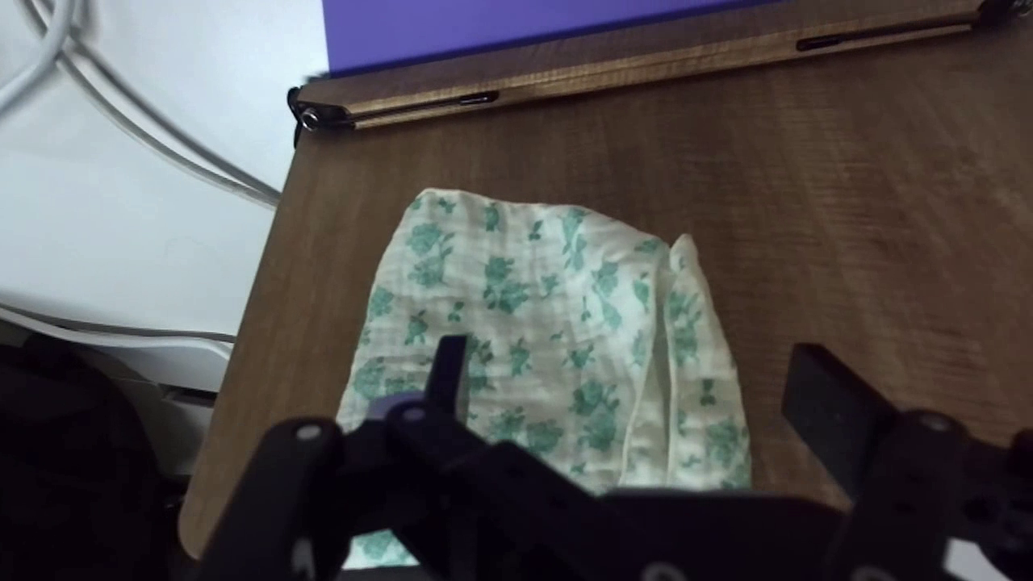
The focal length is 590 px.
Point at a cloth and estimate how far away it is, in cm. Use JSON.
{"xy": [600, 384], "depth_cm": 21.5}
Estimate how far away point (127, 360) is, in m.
0.493
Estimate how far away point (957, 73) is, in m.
0.283
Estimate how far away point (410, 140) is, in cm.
32.8
